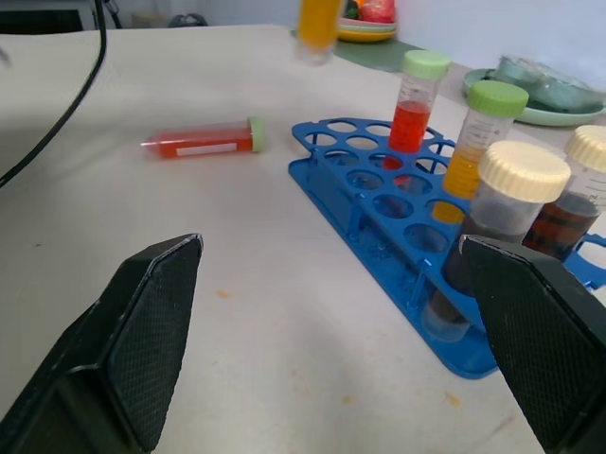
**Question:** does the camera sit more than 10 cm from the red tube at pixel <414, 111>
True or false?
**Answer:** true

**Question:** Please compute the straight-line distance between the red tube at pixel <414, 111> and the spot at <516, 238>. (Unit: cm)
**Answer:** Approximately 15.8 cm.

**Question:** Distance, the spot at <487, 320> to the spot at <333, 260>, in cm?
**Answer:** 18.6 cm or so.

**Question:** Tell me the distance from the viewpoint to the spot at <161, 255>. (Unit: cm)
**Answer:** Depth: 7.8 cm.

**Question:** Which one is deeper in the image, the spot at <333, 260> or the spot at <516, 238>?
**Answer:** The spot at <333, 260> is further away.

